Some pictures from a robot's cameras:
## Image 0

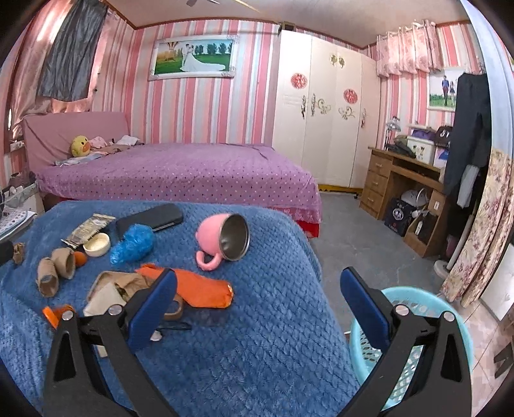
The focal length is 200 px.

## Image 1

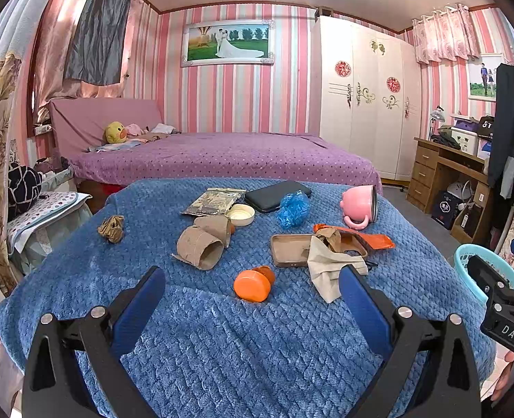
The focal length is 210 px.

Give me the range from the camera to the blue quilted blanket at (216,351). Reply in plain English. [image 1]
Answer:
Looks like 0.16 metres.
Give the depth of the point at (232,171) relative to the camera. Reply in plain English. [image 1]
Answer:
Roughly 1.11 metres from the viewpoint.
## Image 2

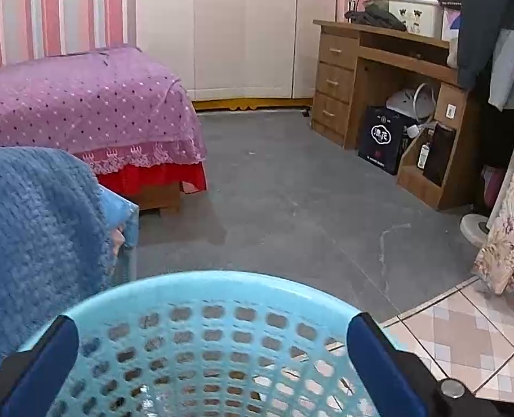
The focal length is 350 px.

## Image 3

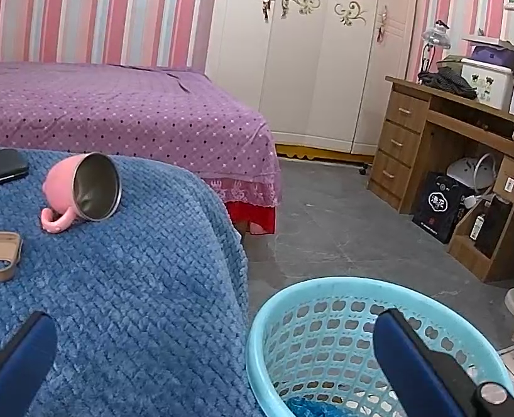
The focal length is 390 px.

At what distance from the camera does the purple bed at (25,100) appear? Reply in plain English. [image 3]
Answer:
That's 1.04 metres.
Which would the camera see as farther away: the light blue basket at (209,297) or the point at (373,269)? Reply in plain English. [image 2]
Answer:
I'd go with the point at (373,269).
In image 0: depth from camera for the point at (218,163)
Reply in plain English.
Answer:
I'd estimate 1.13 metres.
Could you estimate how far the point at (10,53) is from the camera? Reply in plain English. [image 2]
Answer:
It's 2.10 metres away.
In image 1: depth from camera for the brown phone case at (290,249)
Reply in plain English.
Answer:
It's roughly 0.32 metres from the lens.
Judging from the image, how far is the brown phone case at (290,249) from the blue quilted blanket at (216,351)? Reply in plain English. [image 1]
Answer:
Looks like 0.19 metres.
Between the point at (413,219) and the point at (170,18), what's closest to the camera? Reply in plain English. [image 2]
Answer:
Closer: the point at (413,219)
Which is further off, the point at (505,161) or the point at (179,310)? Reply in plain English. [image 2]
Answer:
That's the point at (505,161).
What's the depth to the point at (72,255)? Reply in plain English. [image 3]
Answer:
0.35 metres, roughly.
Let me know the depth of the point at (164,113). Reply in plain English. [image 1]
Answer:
The depth is 2.78 metres.
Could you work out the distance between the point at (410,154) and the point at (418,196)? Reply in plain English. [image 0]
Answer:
Roughly 0.45 metres in a straight line.
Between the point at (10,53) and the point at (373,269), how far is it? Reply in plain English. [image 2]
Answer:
2.96 metres or so.
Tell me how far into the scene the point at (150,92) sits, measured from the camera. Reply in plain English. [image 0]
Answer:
The depth is 2.32 metres.
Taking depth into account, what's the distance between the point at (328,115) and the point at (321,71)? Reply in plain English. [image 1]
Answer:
Somewhere around 0.56 metres.
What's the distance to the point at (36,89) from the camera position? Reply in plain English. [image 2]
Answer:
The depth is 0.88 metres.
